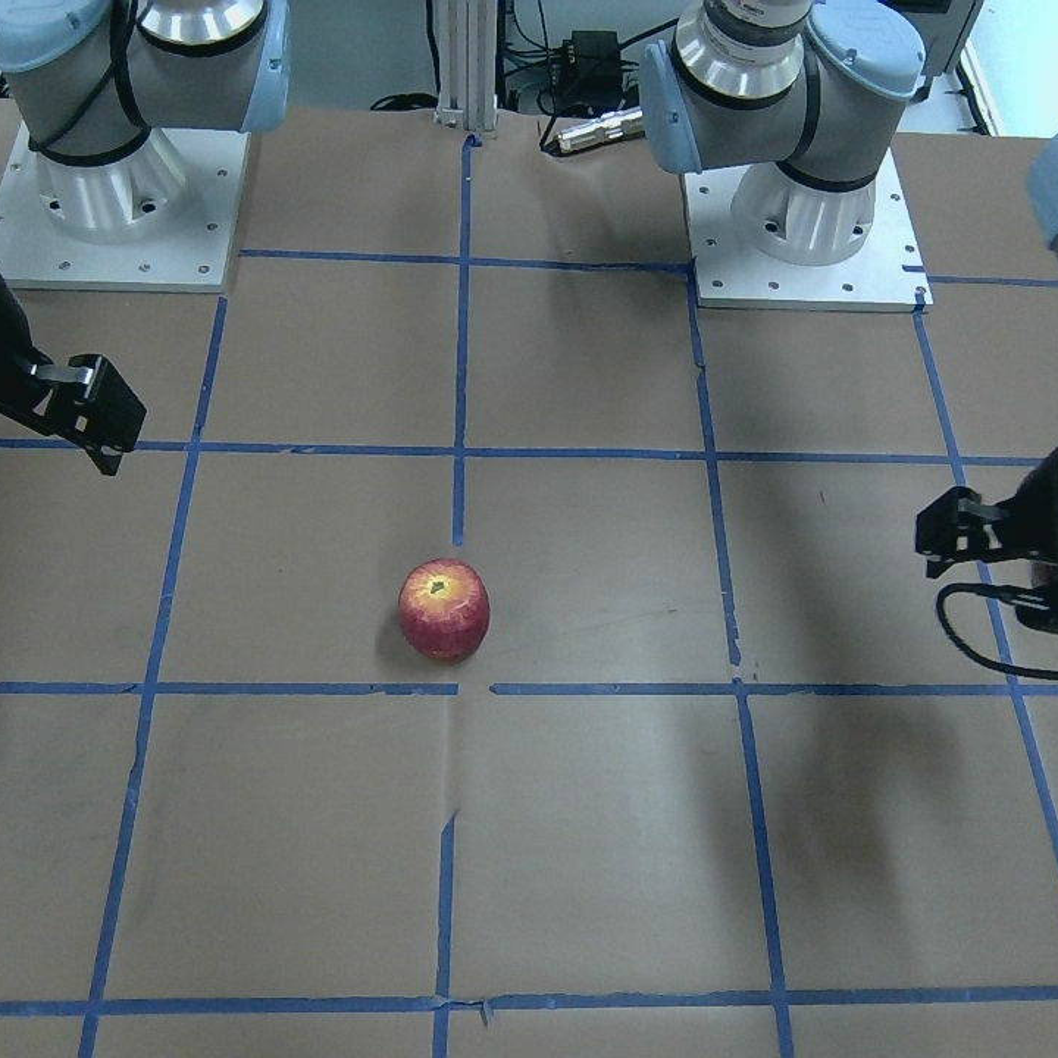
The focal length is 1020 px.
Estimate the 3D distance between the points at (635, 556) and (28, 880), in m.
0.548
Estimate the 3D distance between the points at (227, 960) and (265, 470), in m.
0.422
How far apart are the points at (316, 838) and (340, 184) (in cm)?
72.1
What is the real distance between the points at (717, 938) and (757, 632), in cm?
25.8
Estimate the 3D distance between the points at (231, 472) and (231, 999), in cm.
45.0
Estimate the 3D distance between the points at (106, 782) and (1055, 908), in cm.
73.9
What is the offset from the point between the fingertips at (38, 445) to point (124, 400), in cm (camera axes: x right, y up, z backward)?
7.7, 1.9, 6.4
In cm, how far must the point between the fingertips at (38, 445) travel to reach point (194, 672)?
28.3
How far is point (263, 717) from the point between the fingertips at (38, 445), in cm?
30.5
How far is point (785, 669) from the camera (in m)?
0.874
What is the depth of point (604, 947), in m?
0.755
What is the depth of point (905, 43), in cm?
93.6
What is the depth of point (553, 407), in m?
0.998
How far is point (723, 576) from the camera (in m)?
0.911
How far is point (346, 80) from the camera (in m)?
2.273
